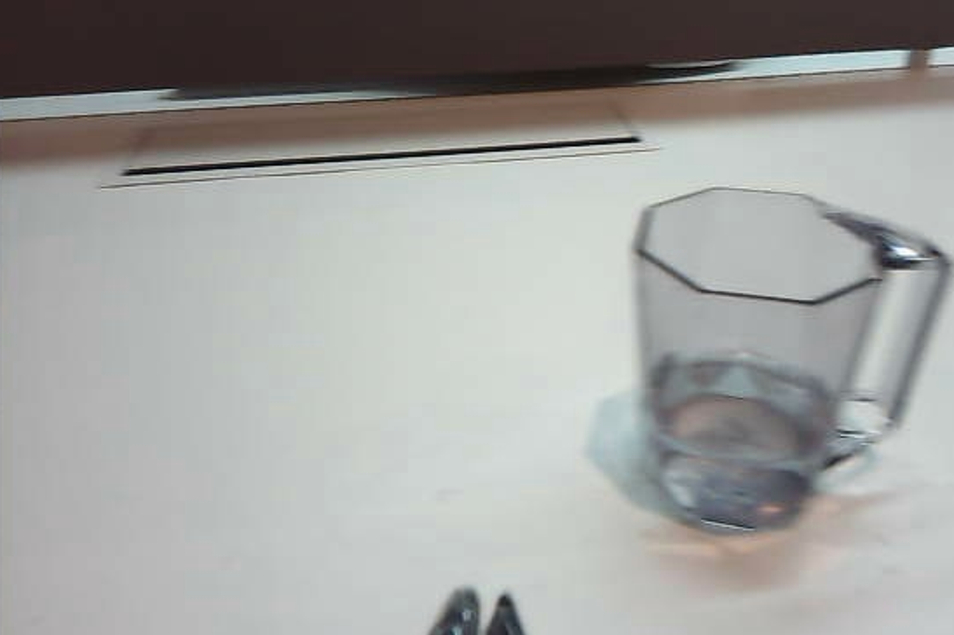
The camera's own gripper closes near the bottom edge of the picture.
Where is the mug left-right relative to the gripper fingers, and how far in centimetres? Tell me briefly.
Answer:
Maybe 7.2 cm right.
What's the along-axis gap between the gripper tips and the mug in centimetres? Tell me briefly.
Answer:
Roughly 13.4 cm ahead of the tips.
